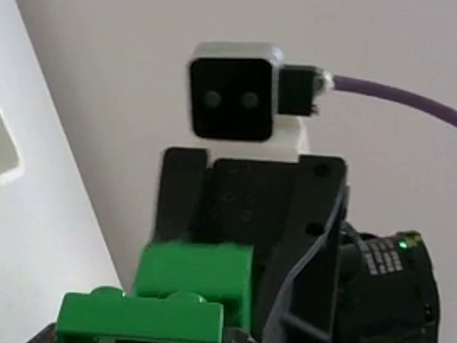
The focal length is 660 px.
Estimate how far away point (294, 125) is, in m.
0.318
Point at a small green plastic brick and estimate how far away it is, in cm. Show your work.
Location: (217, 273)
Opposite edges: (135, 278), (250, 287)
Apparent span = √((250 - 135)² + (287 - 278)²) = 115 px
Real span ≈ 3.9 cm
Depth = focal length × real span / apparent span = 660 × 3.9 / 115 = 22.4 cm
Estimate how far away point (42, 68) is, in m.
0.804
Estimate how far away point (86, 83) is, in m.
0.797
